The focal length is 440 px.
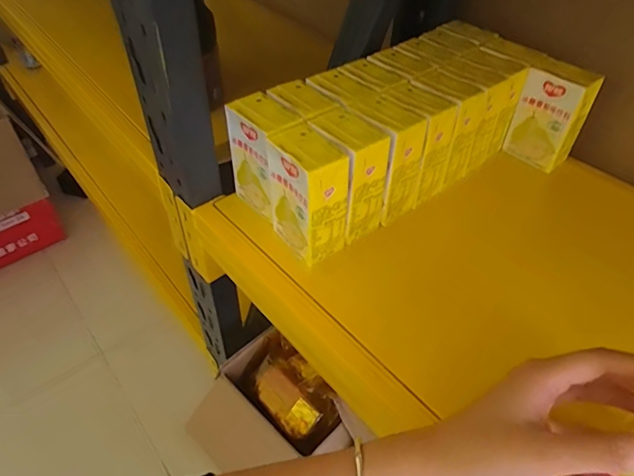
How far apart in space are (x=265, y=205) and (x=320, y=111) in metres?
0.105

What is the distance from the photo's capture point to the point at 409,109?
0.404m

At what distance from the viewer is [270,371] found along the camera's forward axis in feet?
1.860

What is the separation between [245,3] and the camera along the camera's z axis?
960mm

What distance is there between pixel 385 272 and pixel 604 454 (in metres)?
0.376

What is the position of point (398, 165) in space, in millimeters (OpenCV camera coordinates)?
(74, -66, 403)

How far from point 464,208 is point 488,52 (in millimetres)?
187

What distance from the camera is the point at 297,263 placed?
552 mm

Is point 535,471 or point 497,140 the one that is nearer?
point 535,471

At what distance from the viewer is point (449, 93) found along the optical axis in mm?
432

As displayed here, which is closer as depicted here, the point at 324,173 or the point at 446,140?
the point at 324,173

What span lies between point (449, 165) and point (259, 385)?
1.152 feet

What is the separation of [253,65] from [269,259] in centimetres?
70.5

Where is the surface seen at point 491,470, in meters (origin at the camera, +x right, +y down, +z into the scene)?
(0.096, 0.128, 0.246)

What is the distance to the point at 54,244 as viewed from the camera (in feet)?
4.402

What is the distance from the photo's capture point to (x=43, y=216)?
1264 mm

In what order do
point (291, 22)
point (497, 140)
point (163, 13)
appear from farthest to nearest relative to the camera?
1. point (291, 22)
2. point (497, 140)
3. point (163, 13)

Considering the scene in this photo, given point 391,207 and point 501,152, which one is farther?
point 501,152

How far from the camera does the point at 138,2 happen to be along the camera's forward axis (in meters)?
0.334

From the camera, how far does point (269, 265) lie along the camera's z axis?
0.539 metres

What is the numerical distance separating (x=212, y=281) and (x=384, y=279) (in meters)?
0.225

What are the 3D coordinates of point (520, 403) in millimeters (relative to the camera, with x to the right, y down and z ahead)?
(114, 92, 250)

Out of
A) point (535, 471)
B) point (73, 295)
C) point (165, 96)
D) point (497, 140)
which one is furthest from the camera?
point (73, 295)
